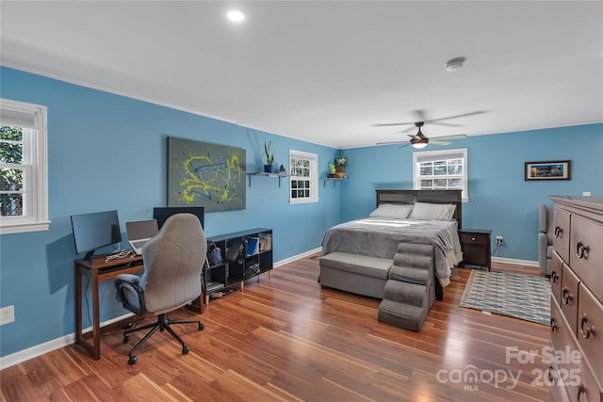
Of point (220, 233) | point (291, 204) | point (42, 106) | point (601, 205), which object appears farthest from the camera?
point (291, 204)

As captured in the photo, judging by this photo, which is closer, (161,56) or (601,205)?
(601,205)

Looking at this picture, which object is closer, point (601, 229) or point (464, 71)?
point (601, 229)

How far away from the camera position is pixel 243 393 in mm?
1907

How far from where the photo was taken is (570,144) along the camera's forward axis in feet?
14.5

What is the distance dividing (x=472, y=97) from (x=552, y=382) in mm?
2702

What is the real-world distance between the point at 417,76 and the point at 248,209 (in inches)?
113

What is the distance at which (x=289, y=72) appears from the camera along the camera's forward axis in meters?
2.44

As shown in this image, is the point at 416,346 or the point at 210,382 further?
the point at 416,346

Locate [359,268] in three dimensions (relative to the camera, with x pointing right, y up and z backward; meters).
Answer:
(0.70, -0.83, -3.47)

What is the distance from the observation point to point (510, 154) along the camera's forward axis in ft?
15.8

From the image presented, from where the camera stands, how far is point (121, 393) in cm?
192

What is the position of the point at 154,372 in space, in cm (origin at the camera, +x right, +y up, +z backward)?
(-110, -128, -213)

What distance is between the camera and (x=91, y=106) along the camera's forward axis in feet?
8.80

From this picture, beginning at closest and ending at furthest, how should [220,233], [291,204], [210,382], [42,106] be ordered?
[210,382] → [42,106] → [220,233] → [291,204]

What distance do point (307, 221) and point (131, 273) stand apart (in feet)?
11.5

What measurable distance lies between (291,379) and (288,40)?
93.0 inches

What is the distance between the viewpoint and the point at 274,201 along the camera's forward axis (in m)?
4.83

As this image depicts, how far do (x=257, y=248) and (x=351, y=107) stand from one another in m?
2.24

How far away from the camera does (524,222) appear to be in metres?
4.75

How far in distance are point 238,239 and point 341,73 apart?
2441mm

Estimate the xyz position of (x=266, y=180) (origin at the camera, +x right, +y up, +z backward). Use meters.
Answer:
(-0.58, 0.34, -4.66)

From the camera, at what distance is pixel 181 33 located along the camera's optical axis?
1.83m
